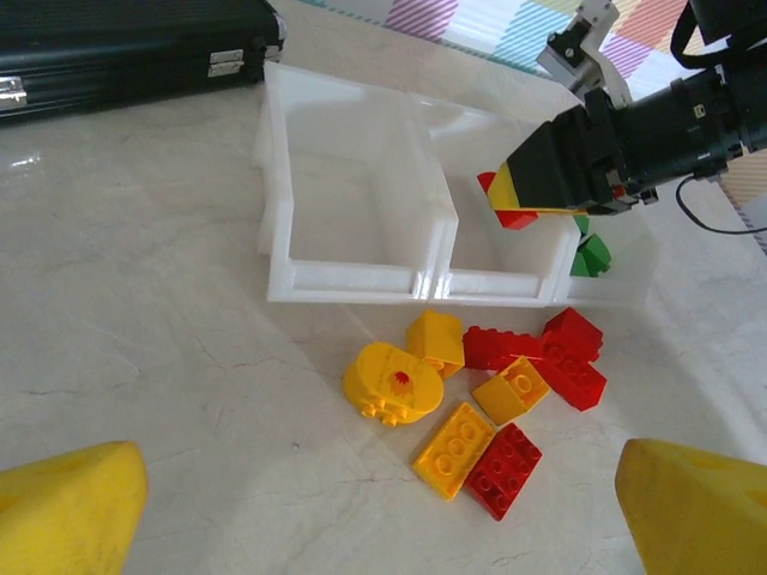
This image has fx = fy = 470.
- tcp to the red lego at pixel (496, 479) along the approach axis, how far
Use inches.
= 6.2
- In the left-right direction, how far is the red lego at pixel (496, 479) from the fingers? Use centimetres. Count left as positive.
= -8.0
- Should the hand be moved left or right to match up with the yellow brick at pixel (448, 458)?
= right
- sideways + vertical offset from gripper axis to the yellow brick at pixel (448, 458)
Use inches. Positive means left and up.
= (-1.9, -6.6)
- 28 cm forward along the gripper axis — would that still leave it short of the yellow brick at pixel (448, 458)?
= No.
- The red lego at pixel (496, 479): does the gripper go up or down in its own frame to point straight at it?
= down
